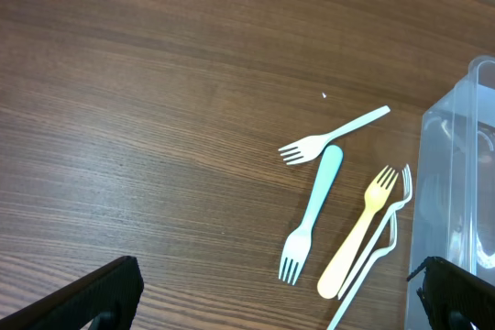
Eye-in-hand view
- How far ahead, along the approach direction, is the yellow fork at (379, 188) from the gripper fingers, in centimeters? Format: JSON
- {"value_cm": 22.2}
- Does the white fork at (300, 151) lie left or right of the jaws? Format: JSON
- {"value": "right"}
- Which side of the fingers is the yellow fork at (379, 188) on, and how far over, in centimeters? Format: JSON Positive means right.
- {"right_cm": 11.0}
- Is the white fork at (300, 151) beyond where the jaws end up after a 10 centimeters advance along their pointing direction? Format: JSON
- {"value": true}
